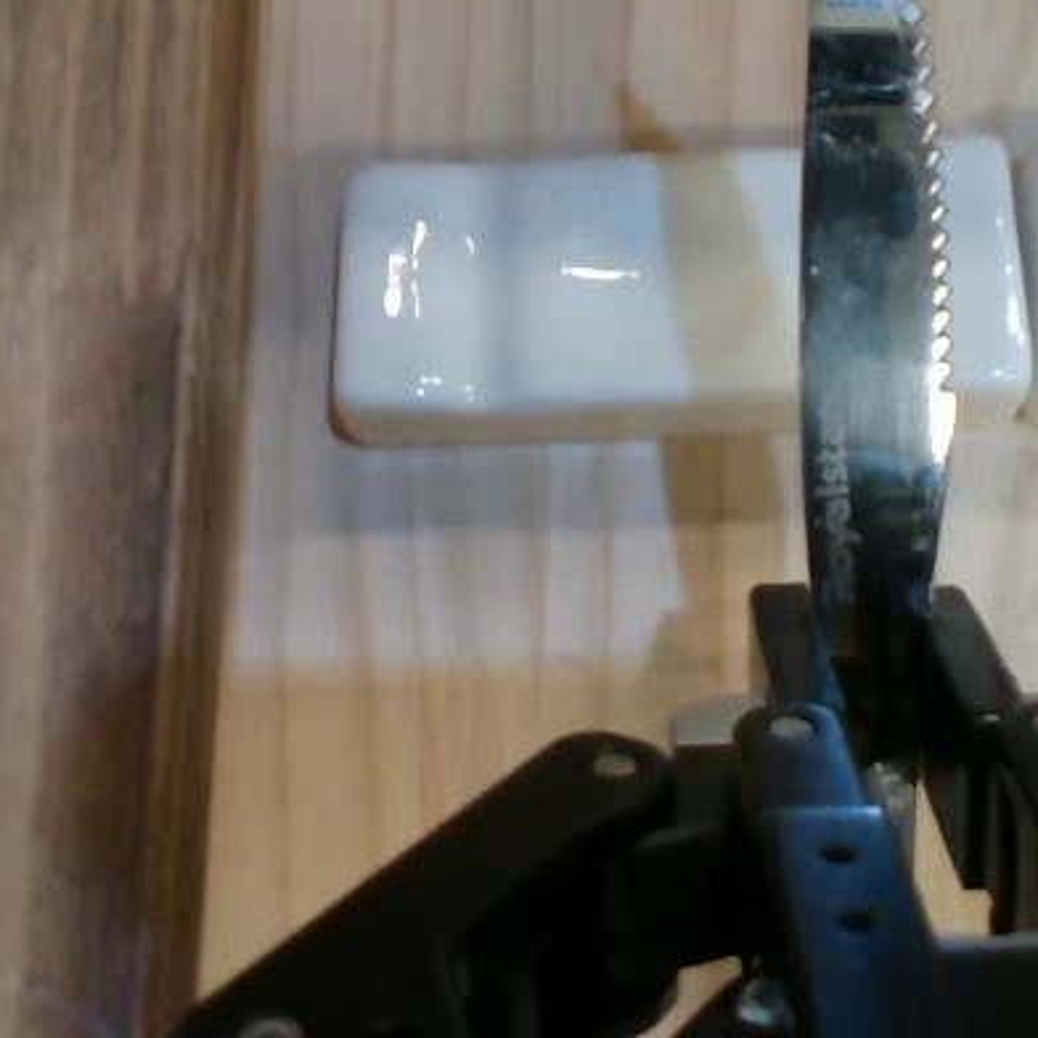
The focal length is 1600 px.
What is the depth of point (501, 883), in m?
0.12
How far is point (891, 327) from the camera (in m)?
0.17
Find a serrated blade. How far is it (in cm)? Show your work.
Pixel: (875, 321)
Edge pixels: (802, 269), (942, 264)
Size in pixels = √((942 - 802)² + (269 - 264)²) = 140 px
Physical size ≈ 1.5 cm
Depth = focal length · physical size / size in pixels = 1600 · 1.5 / 140 = 17.1 cm
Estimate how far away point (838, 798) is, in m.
0.12
